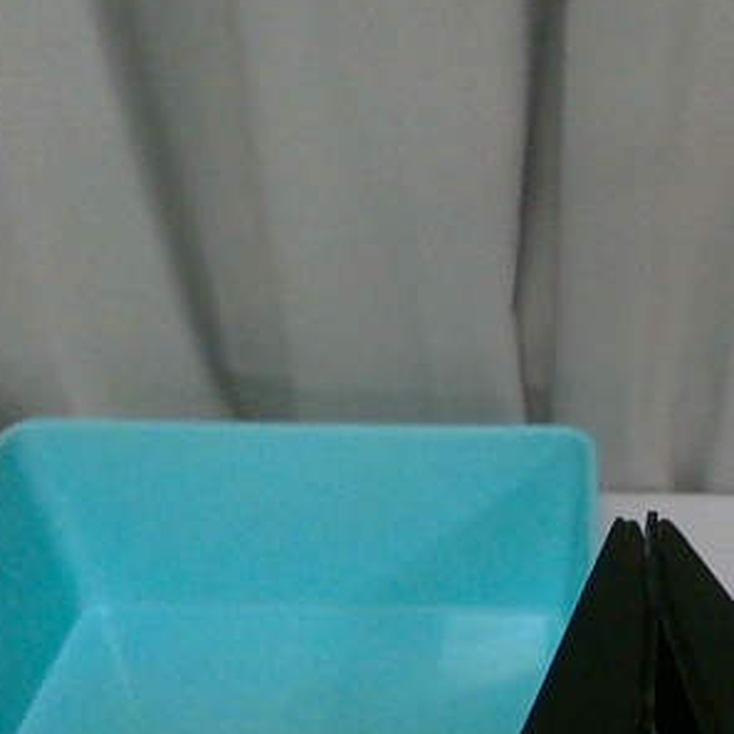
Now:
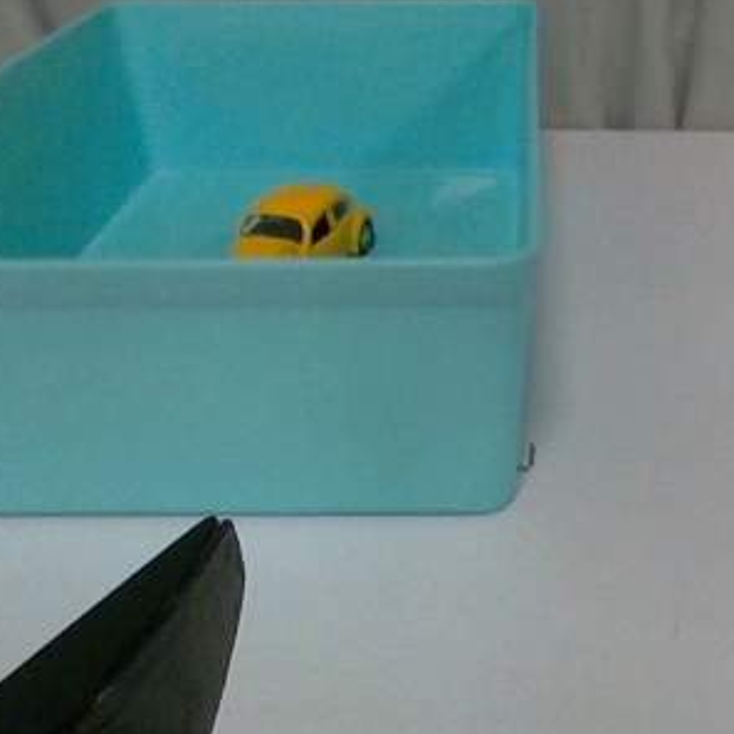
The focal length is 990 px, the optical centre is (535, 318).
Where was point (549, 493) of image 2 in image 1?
hidden
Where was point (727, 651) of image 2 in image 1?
out of view
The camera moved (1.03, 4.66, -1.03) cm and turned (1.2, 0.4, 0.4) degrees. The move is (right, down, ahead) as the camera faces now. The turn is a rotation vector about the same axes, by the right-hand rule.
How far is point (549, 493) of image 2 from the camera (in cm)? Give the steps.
In image 1: hidden, so can't triangulate
Estimated depth ~ 36.8 cm
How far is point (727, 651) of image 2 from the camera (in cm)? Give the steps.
In image 1: out of view, so can't triangulate
Estimated depth ~ 30.8 cm
